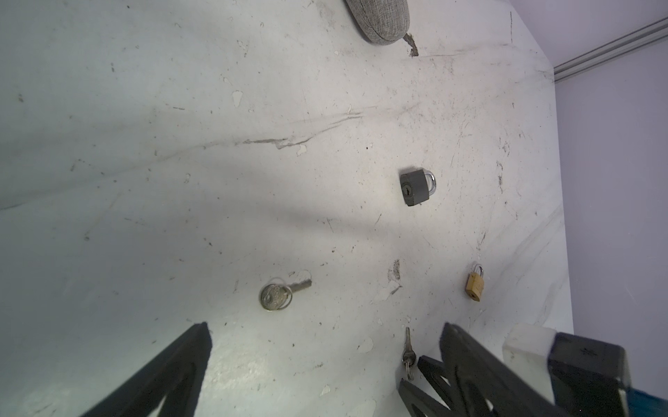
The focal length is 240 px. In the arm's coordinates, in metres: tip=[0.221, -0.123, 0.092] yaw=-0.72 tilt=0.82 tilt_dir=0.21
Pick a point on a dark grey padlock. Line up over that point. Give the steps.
Dark grey padlock: at (415, 186)
Going straight down, the gripper lands at: (263, 303)
Offset right in the image ≈ 0.148 m
Offset up in the image ≈ 0.091 m
Image right, in the arm's axes = (cos(yaw), sin(yaw)) = (cos(-0.72), sin(-0.72)) = (0.752, -0.659)
Image up, in the arm's axes = (-sin(yaw), cos(yaw)) = (0.659, 0.752)
Move = offset right × image right + offset up × image up = 0.148 × (0.752, -0.659) + 0.091 × (0.659, 0.752) = (0.171, -0.029) m
Goal = tip + move = (0.221, -0.123) + (0.171, -0.029) = (0.392, -0.152) m
Length of the move = √(0.171² + (-0.029)²) = 0.173 m
Already lined up (within 0.02 m)? 0.173 ≥ 0.02, so no
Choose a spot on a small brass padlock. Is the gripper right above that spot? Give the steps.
Small brass padlock: at (475, 285)
Going straight down, the gripper lands at: (263, 303)
Offset right in the image ≈ 0.264 m
Offset up in the image ≈ -0.011 m, after correcting for the viewing angle (in raw pixels, the point is above the landing spot)
Image right, in the arm's axes = (cos(yaw), sin(yaw)) = (cos(-0.72), sin(-0.72)) = (0.752, -0.659)
Image up, in the arm's axes = (-sin(yaw), cos(yaw)) = (0.659, 0.752)
Move = offset right × image right + offset up × image up = 0.264 × (0.752, -0.659) + (-0.011) × (0.659, 0.752) = (0.191, -0.182) m
Goal = tip + move = (0.221, -0.123) + (0.191, -0.182) = (0.412, -0.305) m
Length of the move = √(0.191² + (-0.182)²) = 0.264 m
Lined up (within 0.02 m)? 0.264 ≥ 0.02, so no
